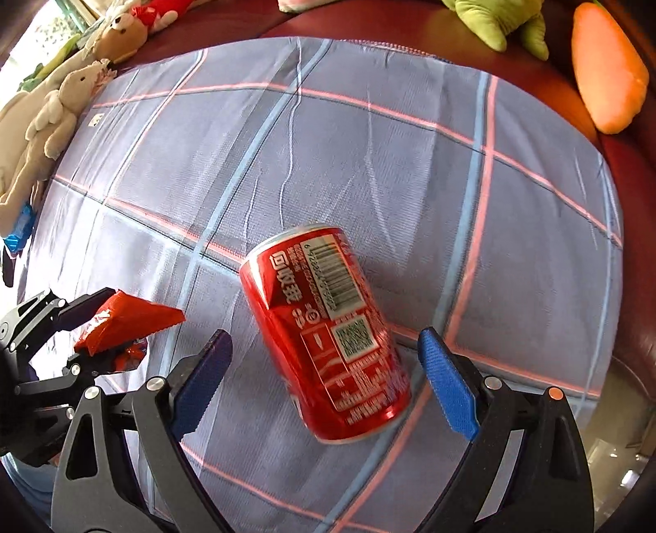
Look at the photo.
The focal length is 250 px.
Input: Of pixel (299,305) and pixel (433,104), which has the smaller depth?
1. pixel (299,305)
2. pixel (433,104)
Output: 1
Input: Pixel (234,93): more than 7.8 centimeters from the lens or not?
1. Yes
2. No
Output: 1
Input: What's the camera depth reading for pixel (413,321)?
1. 13.9 centimeters
2. 21.4 centimeters
Output: 1
Input: Guess how far pixel (390,272) is from the lens.
1. 7.1 centimeters
2. 14.6 centimeters
3. 3.5 centimeters
Output: 2
